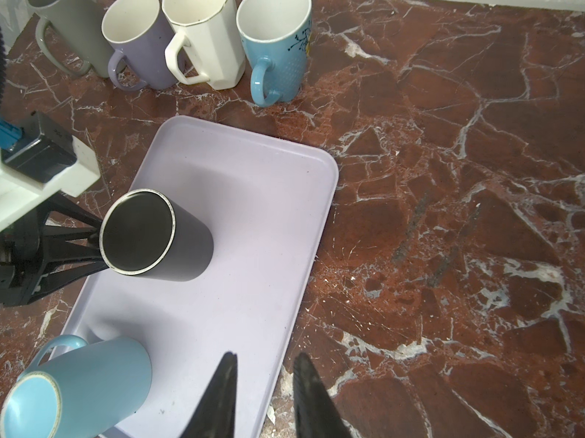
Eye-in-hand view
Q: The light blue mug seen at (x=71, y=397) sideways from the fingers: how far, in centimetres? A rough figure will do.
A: 16cm to the left
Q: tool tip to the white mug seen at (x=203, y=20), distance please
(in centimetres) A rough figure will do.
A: 32cm
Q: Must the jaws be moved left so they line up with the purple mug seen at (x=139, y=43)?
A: yes
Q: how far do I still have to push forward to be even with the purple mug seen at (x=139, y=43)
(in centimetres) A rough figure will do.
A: 34cm
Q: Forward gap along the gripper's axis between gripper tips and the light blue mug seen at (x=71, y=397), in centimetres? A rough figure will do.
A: 6cm
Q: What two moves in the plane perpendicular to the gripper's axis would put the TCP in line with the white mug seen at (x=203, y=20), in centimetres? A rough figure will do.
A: 6cm to the left, then 15cm up
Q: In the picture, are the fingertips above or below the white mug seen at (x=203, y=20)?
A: below
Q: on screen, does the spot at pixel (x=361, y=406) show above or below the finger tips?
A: below
